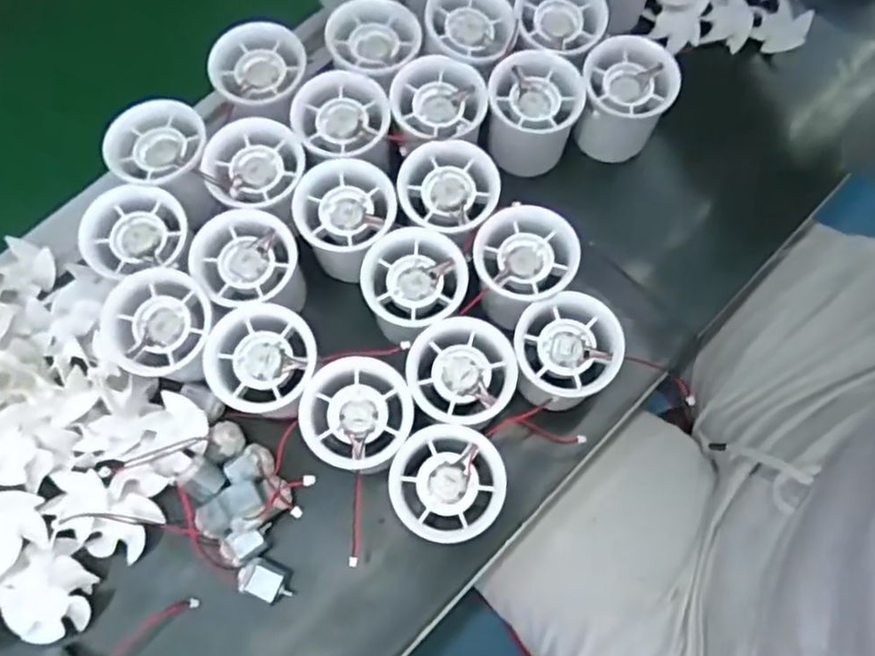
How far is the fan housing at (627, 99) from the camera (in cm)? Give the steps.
Endpoints: (626, 34), (626, 162)
Physical span ≈ 8.1 cm
Apparent span = 162 − 34 = 128 px
Focal length ≈ 680 px
Depth = focal length × physical span / apparent span = 680 × 8.1 / 128 = 43.0 cm
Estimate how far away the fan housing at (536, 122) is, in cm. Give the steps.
Endpoints: (533, 49), (533, 178)
Physical span ≈ 8.1 cm
Apparent span = 178 − 49 = 129 px
Depth = focal length × physical span / apparent span = 680 × 8.1 / 129 = 42.7 cm
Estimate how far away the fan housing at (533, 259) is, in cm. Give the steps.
Endpoints: (513, 204), (512, 330)
Physical span ≈ 7.2 cm
Apparent span = √((513 − 512)² + (330 − 204)²) = 126 px
Depth = focal length × physical span / apparent span = 680 × 7.2 / 126 = 38.9 cm
